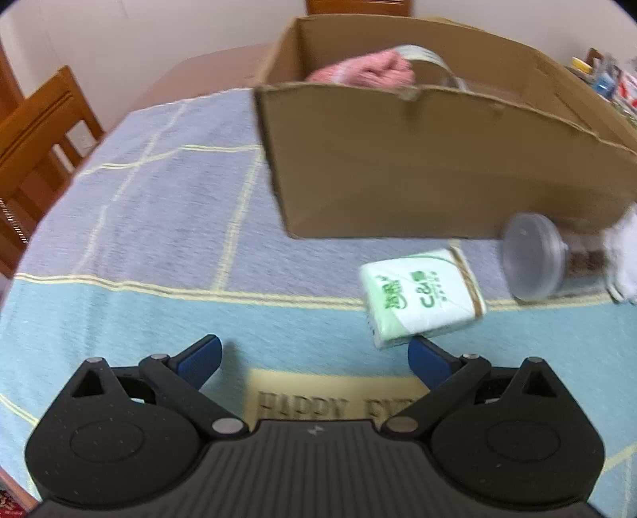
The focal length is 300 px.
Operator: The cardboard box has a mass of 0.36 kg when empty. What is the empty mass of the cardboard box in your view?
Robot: 0.36 kg
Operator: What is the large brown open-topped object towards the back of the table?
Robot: It is a cardboard box.
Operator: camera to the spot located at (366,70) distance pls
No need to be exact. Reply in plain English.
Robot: The estimated depth of the spot located at (366,70) from the camera is 0.16 m.
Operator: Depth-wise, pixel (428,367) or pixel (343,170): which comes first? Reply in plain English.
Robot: When pixel (428,367) and pixel (343,170) are compared by distance to the camera, the closer is pixel (428,367).
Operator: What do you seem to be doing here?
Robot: I seem to be reaching toward a small pack on the table, probably to pick it up.
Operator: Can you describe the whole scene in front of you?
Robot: A table is covered with a blue, purple and yellow patterned cloth, with an open cardboard box towards the back. A small green-and-white pack and a clear container lying on its side are in front of the box. Wooden chair parts show in the background, and a black gripper is at the bottom of the view.
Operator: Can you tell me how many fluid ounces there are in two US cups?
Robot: Two US cups hold 16 US fluid ounces.
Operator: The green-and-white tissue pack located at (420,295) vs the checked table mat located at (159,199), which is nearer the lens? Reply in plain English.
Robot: Measured from the camera, the closer of the green-and-white tissue pack located at (420,295) and the checked table mat located at (159,199) is the green-and-white tissue pack.
